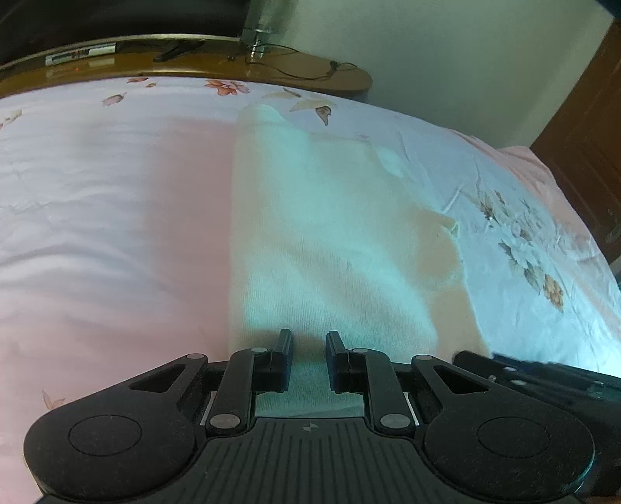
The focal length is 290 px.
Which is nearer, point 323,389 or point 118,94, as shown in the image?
point 323,389

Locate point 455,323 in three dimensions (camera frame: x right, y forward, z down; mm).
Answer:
(108, 194, 41)

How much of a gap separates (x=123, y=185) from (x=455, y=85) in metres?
1.430

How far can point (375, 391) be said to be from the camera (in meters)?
0.074

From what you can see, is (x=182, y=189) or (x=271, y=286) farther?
(x=182, y=189)

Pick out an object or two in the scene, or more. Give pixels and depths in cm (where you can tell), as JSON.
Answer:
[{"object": "brown door", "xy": [582, 136]}, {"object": "curved wooden shelf", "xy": [194, 66], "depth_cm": 58.0}, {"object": "pale cream-white garment", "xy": [330, 233], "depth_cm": 19.1}]

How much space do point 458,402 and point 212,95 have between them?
427 mm

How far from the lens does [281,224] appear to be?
0.180 m

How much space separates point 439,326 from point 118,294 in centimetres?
22.0

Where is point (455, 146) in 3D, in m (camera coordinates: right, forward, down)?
(0.301, 0.508, -0.253)

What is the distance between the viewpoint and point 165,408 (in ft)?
0.198

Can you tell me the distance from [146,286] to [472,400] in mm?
181

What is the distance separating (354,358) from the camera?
4.06 inches

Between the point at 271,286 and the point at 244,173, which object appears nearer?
the point at 271,286

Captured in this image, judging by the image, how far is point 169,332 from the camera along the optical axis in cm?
15.4

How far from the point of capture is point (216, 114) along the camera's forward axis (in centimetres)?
31.1

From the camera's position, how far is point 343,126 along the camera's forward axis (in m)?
0.387

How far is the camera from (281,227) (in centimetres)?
17.9
